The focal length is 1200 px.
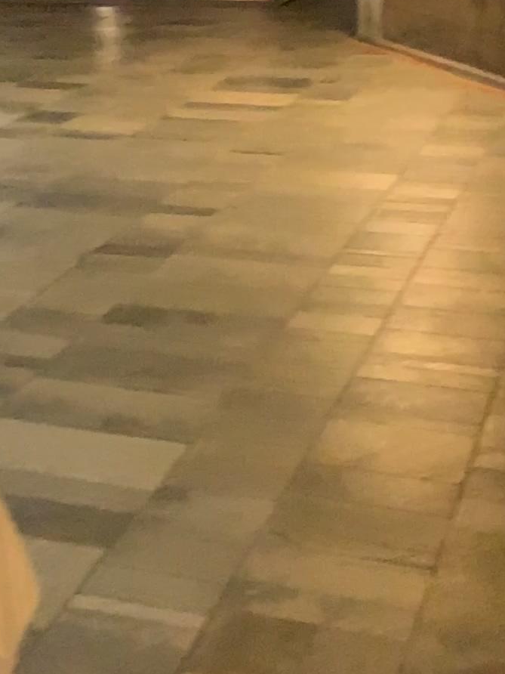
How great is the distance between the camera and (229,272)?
4255 mm

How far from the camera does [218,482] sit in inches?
116

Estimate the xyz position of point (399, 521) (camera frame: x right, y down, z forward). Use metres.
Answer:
(0.34, 0.43, 2.78)

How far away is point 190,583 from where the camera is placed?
2.56m

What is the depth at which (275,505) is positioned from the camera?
2.85m

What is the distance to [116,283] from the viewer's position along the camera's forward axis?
419cm

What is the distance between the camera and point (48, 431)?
3.22m

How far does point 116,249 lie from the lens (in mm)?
4495

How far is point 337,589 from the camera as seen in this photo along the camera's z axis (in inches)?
100.0

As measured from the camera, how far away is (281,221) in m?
4.74
